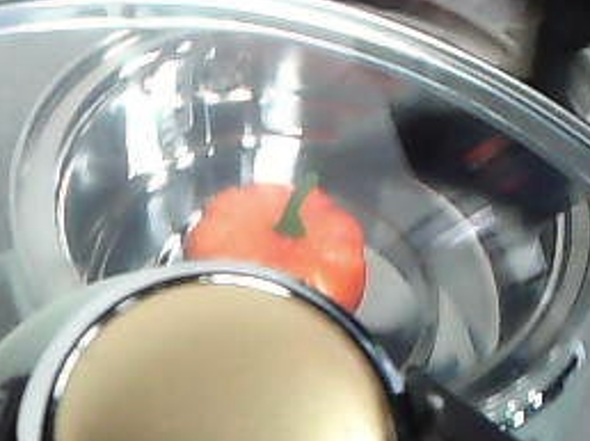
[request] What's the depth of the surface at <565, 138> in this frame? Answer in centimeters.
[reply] approximately 25.6 cm
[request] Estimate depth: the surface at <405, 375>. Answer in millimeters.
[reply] approximately 130 mm
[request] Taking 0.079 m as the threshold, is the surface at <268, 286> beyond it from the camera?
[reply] yes
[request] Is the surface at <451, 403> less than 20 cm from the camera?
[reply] yes
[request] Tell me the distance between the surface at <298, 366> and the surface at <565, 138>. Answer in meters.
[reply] approximately 0.159 m
